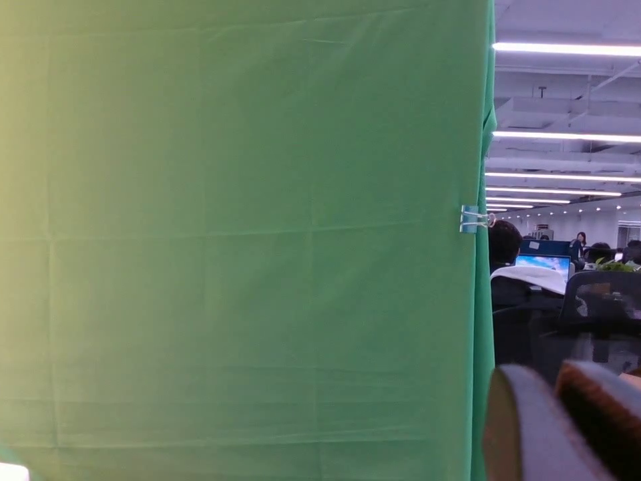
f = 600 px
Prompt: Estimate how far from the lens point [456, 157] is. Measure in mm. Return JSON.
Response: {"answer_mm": 664}

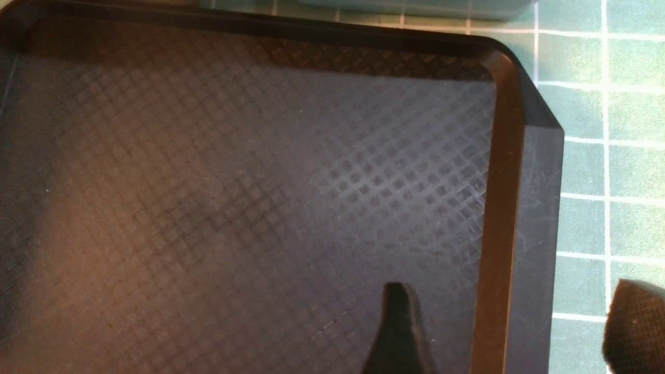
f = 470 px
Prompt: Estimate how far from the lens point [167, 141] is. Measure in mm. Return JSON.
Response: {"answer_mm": 336}

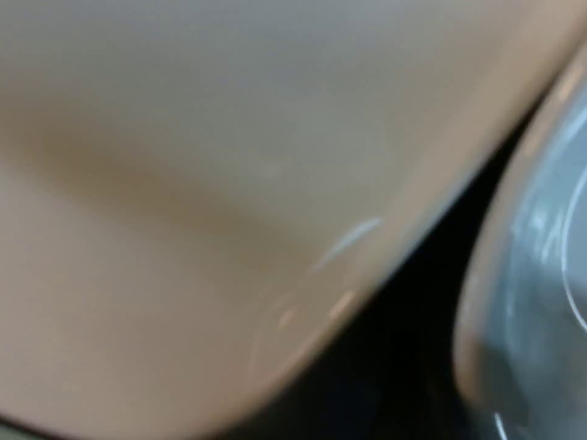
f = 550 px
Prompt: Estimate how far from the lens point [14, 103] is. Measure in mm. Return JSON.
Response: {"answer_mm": 96}

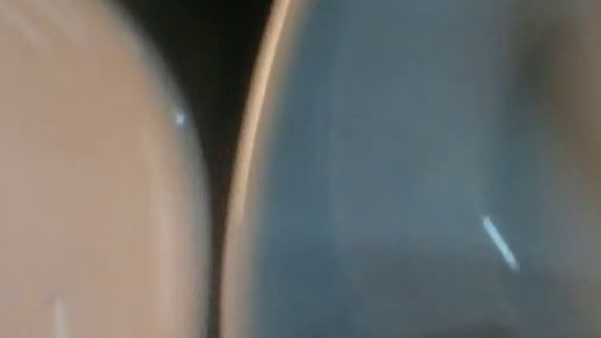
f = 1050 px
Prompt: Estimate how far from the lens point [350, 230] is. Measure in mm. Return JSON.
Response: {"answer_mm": 130}

